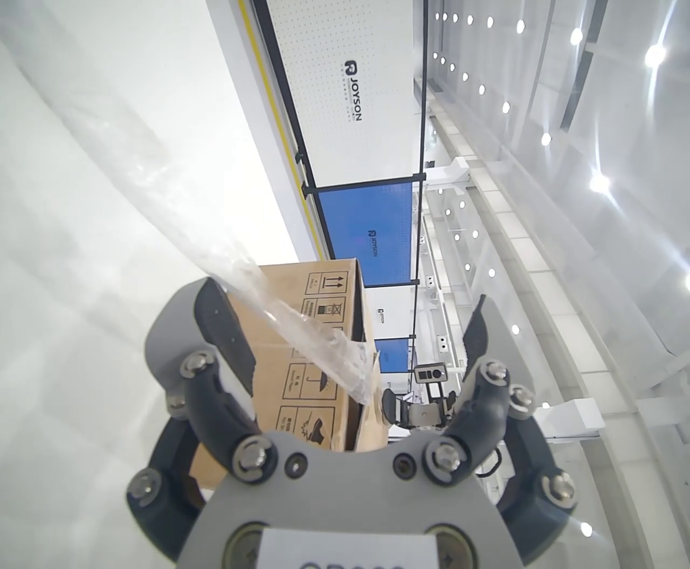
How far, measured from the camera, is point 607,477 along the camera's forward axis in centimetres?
524.5

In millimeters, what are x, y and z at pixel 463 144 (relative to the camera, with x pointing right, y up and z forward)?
(3615, 4583, 8227)

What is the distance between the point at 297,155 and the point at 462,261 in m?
7.420

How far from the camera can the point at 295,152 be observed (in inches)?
91.30

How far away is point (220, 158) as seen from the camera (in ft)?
1.059

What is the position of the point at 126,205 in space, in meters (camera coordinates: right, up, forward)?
(-0.183, 0.065, 0.199)

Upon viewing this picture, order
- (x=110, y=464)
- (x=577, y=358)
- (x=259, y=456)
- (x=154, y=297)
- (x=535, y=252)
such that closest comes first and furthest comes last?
(x=259, y=456) → (x=110, y=464) → (x=154, y=297) → (x=577, y=358) → (x=535, y=252)

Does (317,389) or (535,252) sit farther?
(535,252)

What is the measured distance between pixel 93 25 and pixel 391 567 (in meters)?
0.346

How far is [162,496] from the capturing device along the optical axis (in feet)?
0.204

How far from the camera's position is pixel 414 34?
5.536 ft

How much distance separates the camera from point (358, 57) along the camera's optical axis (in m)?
1.758

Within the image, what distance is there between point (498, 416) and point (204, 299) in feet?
0.337

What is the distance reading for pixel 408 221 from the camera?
9.108 ft

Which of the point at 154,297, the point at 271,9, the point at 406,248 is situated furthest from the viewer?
the point at 406,248

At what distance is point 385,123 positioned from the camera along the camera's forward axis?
6.833 ft

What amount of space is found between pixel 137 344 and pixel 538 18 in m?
8.663

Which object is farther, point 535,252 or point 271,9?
point 535,252

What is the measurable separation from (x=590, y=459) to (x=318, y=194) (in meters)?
9.004

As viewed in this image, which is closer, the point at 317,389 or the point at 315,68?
the point at 317,389

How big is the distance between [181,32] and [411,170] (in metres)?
2.368

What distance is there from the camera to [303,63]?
1805mm

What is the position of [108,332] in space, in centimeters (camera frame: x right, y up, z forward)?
(-17.9, -3.5, 18.0)
